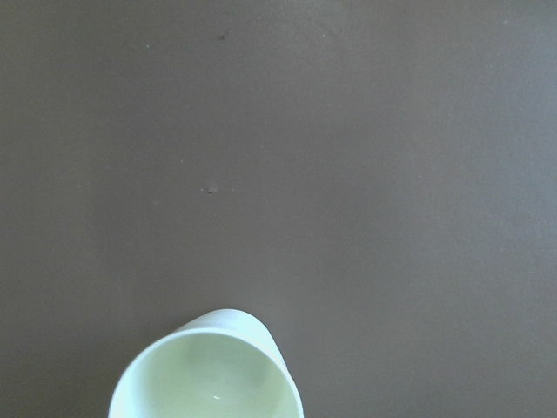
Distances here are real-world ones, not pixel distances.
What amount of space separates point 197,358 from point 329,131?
153 mm

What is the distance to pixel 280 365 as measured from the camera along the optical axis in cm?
15.9

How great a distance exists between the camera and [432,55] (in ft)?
0.812

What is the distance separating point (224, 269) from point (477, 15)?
22.1 centimetres

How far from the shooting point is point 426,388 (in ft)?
0.793

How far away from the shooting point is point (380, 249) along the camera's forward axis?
0.243m

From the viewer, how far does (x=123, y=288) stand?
239mm

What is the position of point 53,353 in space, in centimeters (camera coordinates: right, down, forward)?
(-13.3, 8.6, 23.6)

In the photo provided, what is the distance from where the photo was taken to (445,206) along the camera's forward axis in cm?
24.5

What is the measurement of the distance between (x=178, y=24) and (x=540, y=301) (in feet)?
0.909

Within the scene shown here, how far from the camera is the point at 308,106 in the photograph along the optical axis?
0.244 meters

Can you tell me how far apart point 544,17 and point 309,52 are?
150 mm

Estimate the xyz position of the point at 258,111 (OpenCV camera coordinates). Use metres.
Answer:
(-0.013, -0.058, 0.243)

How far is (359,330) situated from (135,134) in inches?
7.02

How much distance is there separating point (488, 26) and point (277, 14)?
13.1 centimetres

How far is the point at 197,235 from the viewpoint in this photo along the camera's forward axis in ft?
0.789

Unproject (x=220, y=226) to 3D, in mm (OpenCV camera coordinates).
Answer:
(-35, 11, 241)

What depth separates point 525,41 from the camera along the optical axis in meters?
0.249
